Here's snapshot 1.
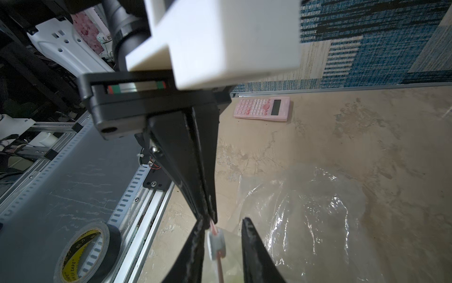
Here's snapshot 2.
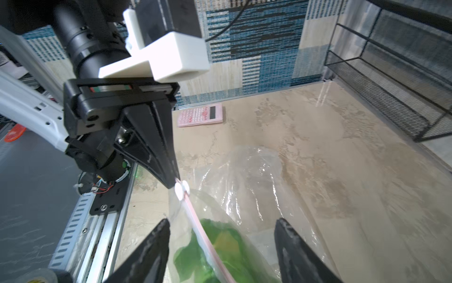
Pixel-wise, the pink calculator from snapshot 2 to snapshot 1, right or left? right
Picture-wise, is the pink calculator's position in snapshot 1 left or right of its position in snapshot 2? right
